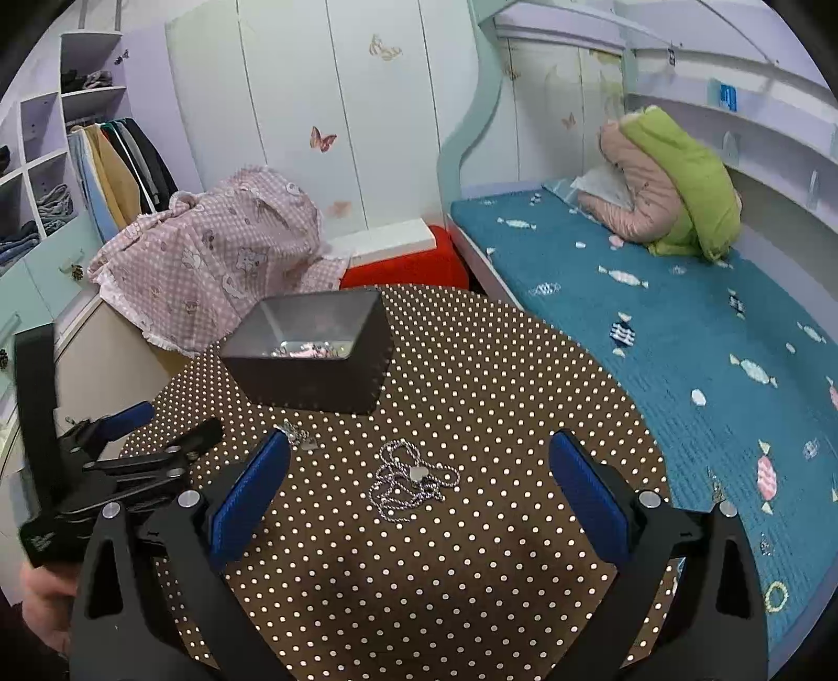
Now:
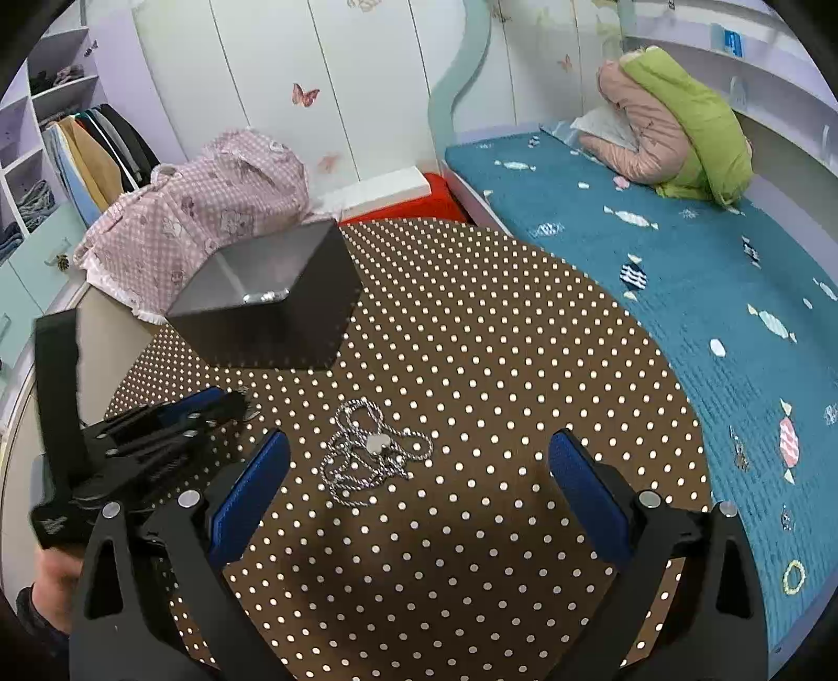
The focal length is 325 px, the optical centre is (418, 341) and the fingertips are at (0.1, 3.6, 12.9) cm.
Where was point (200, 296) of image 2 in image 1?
[252, 342]
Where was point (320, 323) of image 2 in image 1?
[363, 377]
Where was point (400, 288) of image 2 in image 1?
[427, 350]
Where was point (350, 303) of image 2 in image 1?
[385, 360]
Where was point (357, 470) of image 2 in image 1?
[400, 494]
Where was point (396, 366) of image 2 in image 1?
[428, 415]
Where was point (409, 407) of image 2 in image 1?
[440, 447]
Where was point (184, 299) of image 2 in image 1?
[236, 343]
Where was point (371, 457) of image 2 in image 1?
[412, 484]
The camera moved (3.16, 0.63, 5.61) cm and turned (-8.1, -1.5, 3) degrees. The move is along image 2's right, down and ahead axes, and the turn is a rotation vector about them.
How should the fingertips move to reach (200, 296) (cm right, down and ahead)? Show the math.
In image 1: (252, 342)
Lens distortion: too large to triangulate
Estimated depth: about 24.5 cm
Right of the camera: about -19.9 cm
Down from the camera: about -4.1 cm
From the fingertips = (right, down, depth) - fingertips = (-19.9, -4.1, 24.5) - (0.1, 3.6, 12.9) = (-20.0, -7.7, 11.6) cm
Between the fingers? no
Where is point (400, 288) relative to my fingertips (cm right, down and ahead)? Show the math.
In image 1: (427, 350)
Lens distortion: small
Corrected for the turn = (427, 350) rotated by (8.1, 1.5, -3) degrees = (435, 303)
Shift in x = 435 - 400 = 35 px
Pixels from centre = 435 - 418 = 17 px
Depth = (focal length * move right - pixels from centre * move ahead) / shift = (325 * 3.16 - 17 * 5.61) / 35 = (1027 - 95.37) / 35 = 931.63 / 35 = 26.6 cm
Right of the camera = (x - centre x) * depth / focal length = (400 - 418) * 26.6 / 325 = -1.5 cm
Down from the camera = (y - centre y) * depth / focal length = (288 - 341) * 26.6 / 325 = -4.3 cm
From the fingertips = (right, down, depth) - fingertips = (-1.5, -4.3, 26.6) - (0.1, 3.6, 12.9) = (-1.6, -7.9, 13.7) cm
Between the fingers? no
